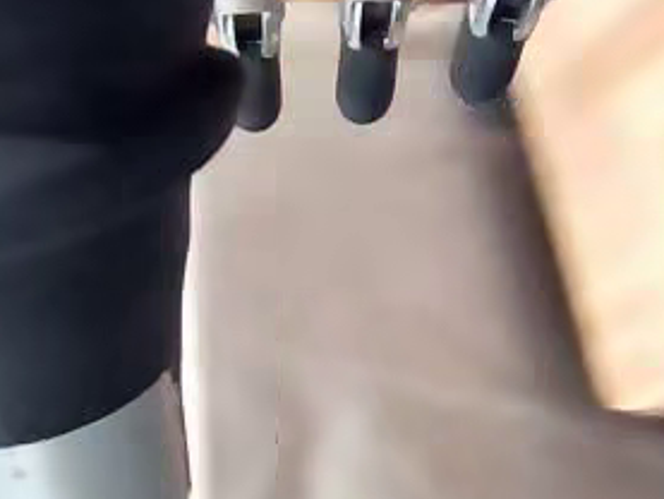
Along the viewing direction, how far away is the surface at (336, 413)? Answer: 0.403 metres
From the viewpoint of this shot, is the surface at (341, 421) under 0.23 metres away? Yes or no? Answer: no
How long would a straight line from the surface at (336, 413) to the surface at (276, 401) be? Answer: 0.035 metres
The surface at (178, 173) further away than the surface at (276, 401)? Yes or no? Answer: no
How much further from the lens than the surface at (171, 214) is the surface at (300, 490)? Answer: 0.303 metres
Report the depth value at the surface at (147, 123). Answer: 0.057 metres
